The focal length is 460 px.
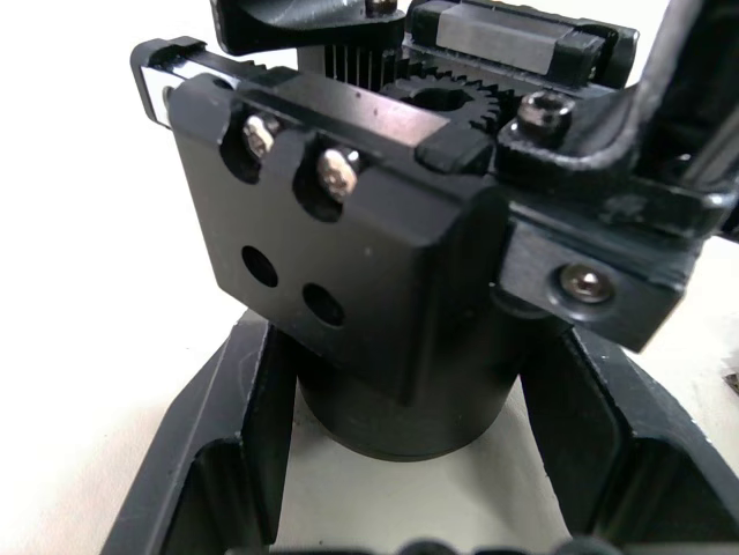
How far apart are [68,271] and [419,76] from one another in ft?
0.332

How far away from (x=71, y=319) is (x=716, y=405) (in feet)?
0.483

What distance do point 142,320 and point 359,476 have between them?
0.061m

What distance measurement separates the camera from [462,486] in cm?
8.5

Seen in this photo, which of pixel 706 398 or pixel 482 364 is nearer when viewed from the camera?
pixel 482 364

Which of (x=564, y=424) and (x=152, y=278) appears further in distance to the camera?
(x=152, y=278)

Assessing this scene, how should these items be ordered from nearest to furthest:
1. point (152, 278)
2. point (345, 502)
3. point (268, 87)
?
point (268, 87) → point (345, 502) → point (152, 278)

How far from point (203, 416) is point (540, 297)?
45 mm

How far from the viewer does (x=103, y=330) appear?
0.104m

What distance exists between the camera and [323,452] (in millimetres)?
88

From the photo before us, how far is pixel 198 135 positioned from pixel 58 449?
7.1 cm

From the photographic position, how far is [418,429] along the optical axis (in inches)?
2.95

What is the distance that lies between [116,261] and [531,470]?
110mm

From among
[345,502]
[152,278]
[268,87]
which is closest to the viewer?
[268,87]

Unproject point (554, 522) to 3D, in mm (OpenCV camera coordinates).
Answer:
(34, 45, 82)

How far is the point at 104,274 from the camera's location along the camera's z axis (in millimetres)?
114

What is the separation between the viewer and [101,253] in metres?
0.119

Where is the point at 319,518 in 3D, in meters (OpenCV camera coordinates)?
(-0.009, 0.044, 0.081)

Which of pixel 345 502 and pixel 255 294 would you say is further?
pixel 345 502

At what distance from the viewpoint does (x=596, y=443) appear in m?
0.063

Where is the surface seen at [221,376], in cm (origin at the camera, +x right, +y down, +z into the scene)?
(-2.1, 1.4, 6.5)

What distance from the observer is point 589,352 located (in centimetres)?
6.8

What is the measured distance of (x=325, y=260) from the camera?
0.052 metres
